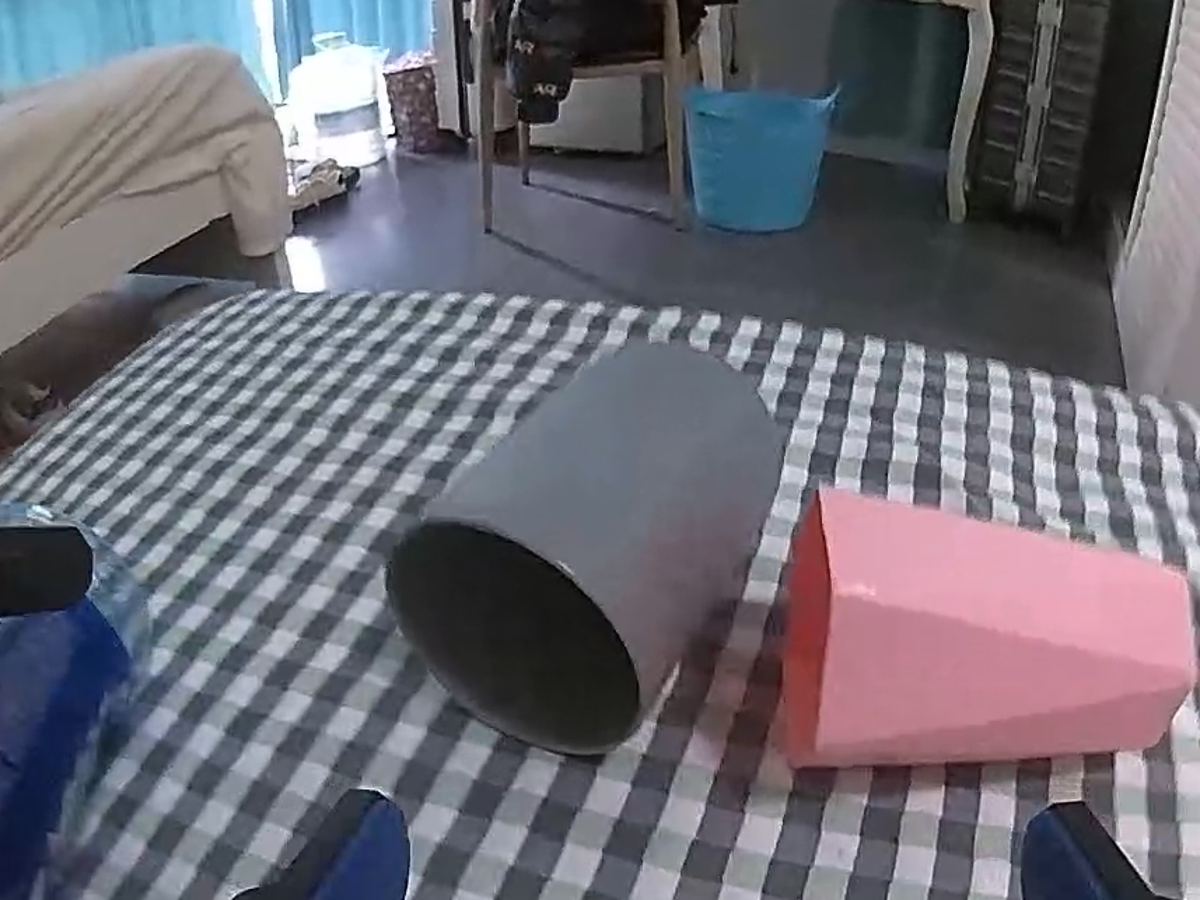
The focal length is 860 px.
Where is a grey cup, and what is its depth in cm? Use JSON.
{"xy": [566, 566], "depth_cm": 16.9}
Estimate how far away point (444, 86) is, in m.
2.35
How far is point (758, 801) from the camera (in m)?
0.20
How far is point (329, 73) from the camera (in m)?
2.28
